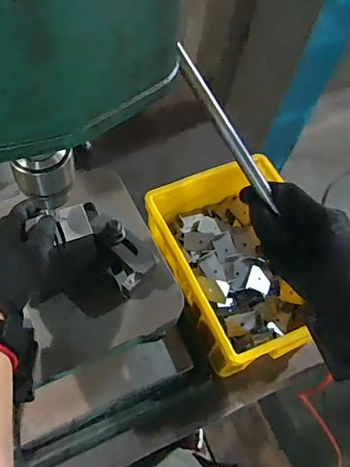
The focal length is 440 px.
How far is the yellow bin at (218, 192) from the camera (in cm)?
81.2
